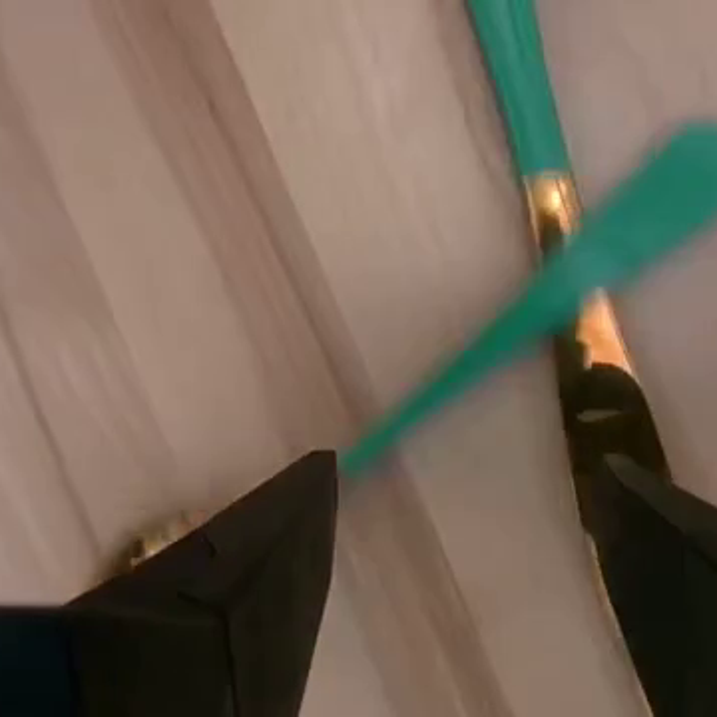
Q: How far is the broad green handle at column 516, row 78 from the tool's pointing line, up or down, in the wrist camera image?
A: Up 0.063m
Q: how far is the broad green handle at column 516, row 78 off the gripper centerline, left or right?
A: Right 0.011m
Q: Along the line the hand is pointing, how far ahead of the fingertips does the broad green handle at column 516, row 78 lie?
A: 0.040m
